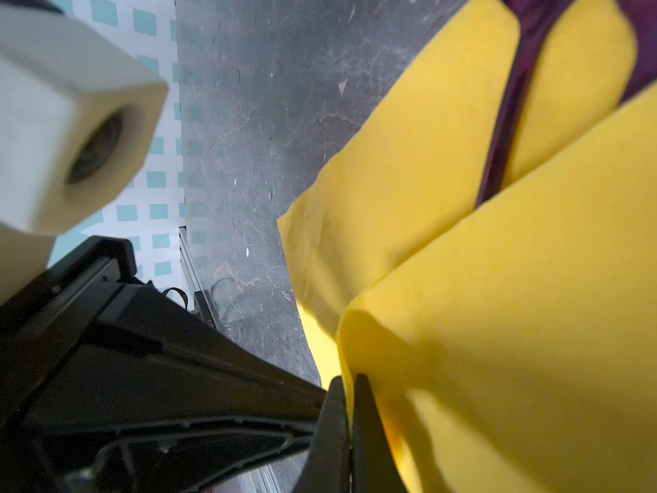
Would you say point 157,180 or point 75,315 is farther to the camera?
point 157,180

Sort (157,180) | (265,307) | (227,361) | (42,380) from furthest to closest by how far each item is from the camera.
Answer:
(157,180) → (265,307) → (227,361) → (42,380)

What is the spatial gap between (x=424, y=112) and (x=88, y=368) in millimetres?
112

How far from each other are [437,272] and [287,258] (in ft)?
0.35

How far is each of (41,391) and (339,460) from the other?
72 mm

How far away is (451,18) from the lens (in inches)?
2.84

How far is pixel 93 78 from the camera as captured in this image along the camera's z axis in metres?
0.05

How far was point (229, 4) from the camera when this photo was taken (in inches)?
8.77

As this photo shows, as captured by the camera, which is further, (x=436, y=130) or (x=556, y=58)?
(x=436, y=130)

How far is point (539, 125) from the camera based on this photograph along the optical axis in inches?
2.20

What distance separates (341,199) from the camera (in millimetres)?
121

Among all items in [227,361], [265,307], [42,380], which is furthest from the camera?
[265,307]

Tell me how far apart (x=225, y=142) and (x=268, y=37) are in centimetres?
12.1

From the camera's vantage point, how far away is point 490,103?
63mm

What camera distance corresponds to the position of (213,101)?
0.29m

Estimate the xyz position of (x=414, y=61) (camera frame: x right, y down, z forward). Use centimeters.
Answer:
(2.6, -5.2, 8.2)

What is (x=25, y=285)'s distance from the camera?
98 millimetres

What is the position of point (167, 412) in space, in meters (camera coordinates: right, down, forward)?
(-0.042, 0.041, 0.083)

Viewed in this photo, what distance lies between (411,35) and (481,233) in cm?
6.2

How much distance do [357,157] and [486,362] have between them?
0.08m

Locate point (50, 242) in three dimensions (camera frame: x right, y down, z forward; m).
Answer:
(-0.088, -0.002, 0.099)

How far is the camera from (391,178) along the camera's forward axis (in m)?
0.10

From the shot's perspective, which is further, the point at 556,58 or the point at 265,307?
the point at 265,307
